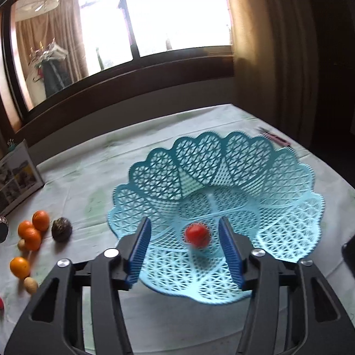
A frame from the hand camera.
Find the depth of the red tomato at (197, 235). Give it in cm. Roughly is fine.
15 centimeters
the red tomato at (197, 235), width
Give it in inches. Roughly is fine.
1 inch
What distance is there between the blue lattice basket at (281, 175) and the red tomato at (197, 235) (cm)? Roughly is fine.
13 centimeters
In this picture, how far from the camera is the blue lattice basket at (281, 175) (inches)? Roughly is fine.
7 inches
